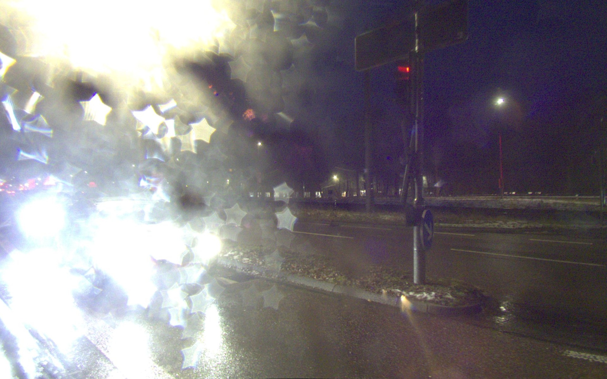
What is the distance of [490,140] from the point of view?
4919 centimetres

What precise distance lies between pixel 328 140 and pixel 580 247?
183 ft

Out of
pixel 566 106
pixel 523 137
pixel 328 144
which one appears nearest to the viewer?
pixel 566 106

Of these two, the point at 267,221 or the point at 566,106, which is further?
the point at 566,106

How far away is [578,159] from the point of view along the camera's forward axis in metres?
43.4

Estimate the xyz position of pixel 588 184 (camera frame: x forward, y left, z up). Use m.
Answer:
(38.49, -35.32, 0.43)

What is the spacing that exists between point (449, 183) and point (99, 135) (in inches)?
2246

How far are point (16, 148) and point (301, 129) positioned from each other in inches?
1844

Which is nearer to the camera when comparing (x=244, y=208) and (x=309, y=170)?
(x=244, y=208)

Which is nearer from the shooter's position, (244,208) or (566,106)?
(244,208)

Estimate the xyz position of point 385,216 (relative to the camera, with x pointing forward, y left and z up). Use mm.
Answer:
(15809, -4350, -1380)

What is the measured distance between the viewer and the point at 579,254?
733cm

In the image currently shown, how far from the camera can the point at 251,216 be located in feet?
63.5

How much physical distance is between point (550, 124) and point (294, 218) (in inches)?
1507

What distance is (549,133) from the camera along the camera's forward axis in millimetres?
38132

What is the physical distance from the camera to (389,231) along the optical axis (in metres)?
12.5

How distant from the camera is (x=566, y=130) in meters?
38.9

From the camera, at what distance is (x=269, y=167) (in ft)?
228

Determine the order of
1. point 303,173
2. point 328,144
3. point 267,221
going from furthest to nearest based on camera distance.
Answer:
point 328,144, point 303,173, point 267,221

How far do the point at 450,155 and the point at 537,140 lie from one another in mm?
11438

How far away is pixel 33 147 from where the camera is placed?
2662cm

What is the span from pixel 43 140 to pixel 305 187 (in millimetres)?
44609

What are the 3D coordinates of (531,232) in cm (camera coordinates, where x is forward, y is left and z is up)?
(1122, -828, -153)
